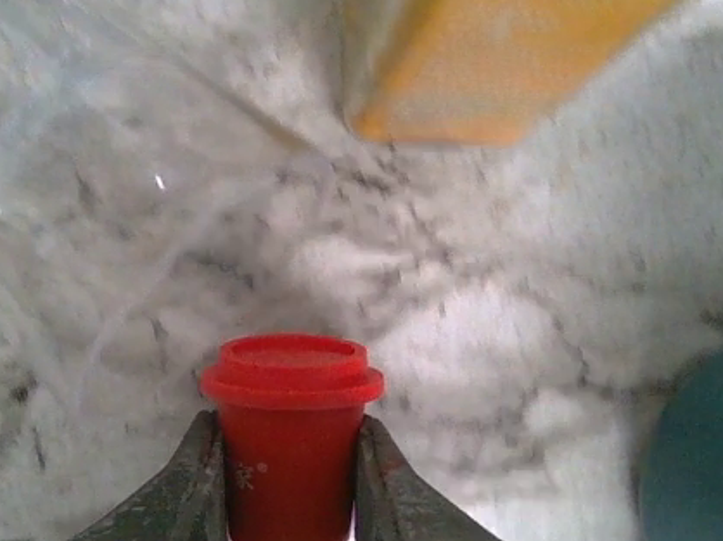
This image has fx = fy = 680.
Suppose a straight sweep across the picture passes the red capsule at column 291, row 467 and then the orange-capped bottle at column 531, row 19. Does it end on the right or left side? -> right
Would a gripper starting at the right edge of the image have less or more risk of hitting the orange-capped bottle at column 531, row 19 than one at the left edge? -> more
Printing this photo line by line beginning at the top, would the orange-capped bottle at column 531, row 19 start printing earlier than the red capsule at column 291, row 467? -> yes
